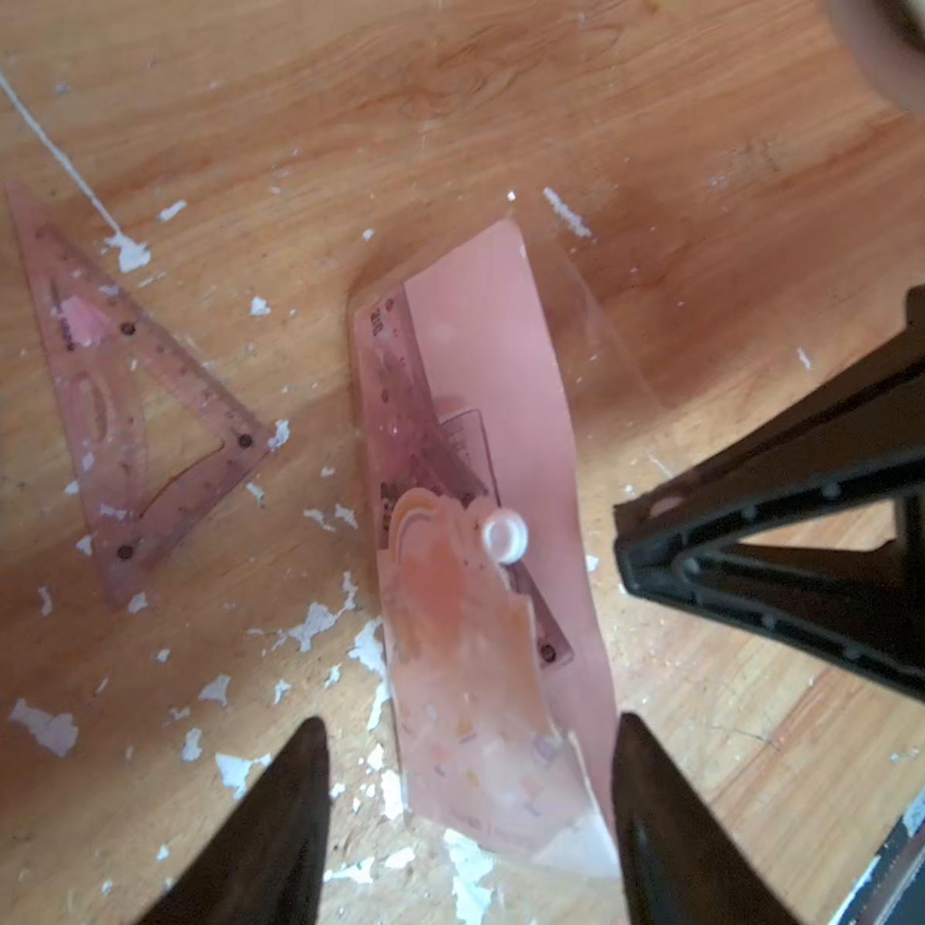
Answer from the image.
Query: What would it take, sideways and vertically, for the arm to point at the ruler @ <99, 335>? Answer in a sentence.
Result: The alignment correction needed for the ruler @ <99, 335> in the gripper frame is 11.9 cm left and 4.3 cm up.
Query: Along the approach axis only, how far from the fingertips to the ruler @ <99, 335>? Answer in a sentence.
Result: The fingertips would draw even with the ruler @ <99, 335> after a forward move of 10.3 cm.
